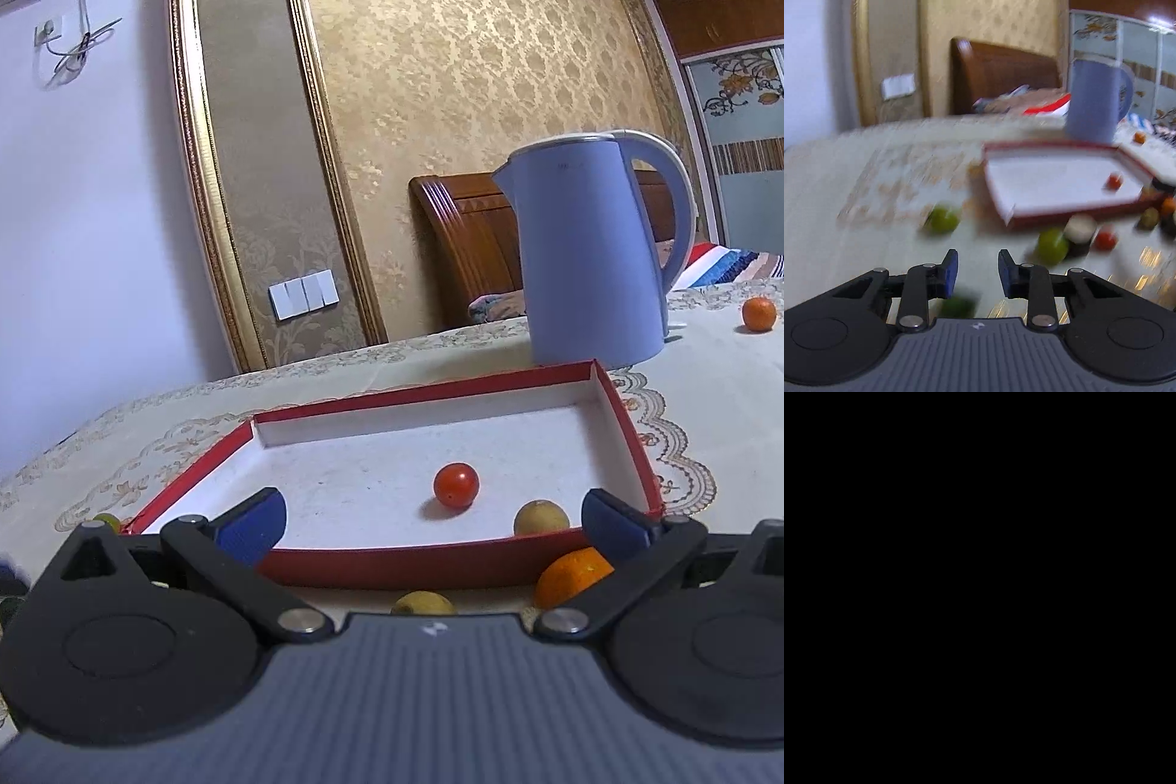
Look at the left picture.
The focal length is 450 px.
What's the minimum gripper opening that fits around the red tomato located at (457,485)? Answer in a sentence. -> The true width of the red tomato located at (457,485) is 1.1 inches.
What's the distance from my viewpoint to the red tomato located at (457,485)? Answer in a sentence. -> From the lens, the red tomato located at (457,485) is about 9.8 inches away.
